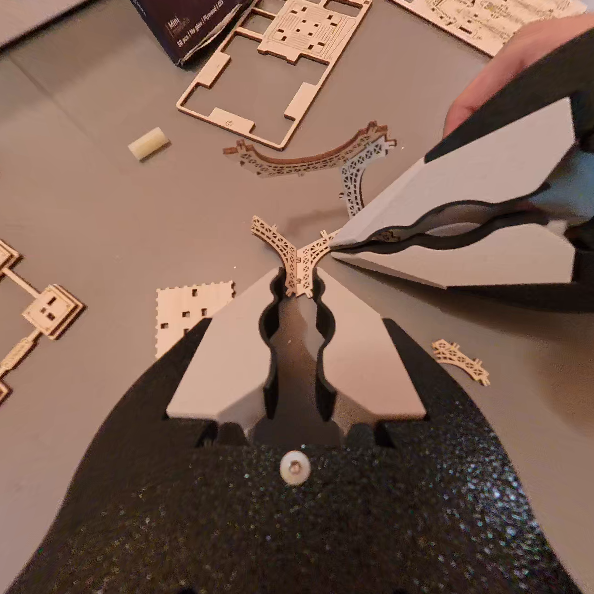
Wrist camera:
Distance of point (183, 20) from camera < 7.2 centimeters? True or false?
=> false
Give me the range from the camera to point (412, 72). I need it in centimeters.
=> 18.9
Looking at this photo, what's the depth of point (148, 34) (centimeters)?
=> 20.6
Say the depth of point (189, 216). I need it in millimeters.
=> 166
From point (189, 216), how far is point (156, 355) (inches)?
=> 3.6
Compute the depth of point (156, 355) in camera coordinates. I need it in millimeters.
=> 142
